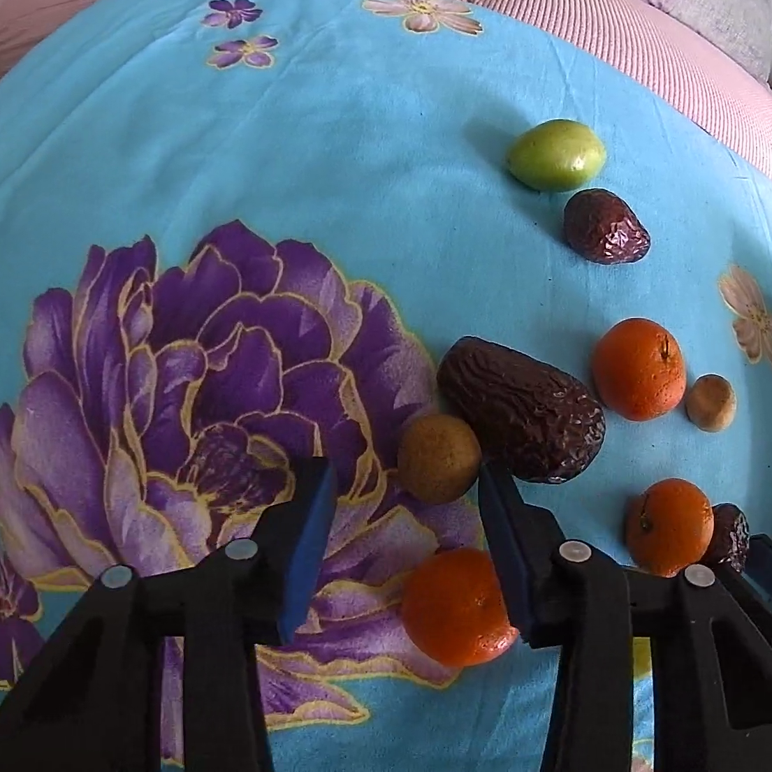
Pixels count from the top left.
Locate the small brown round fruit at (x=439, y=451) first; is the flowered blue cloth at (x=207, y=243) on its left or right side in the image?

left

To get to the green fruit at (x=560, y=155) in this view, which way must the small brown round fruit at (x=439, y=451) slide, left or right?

right

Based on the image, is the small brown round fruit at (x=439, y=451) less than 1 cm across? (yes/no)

no

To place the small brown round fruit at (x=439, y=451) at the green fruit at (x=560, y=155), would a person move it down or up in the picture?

up

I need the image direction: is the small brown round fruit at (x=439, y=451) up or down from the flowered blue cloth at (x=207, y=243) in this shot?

down

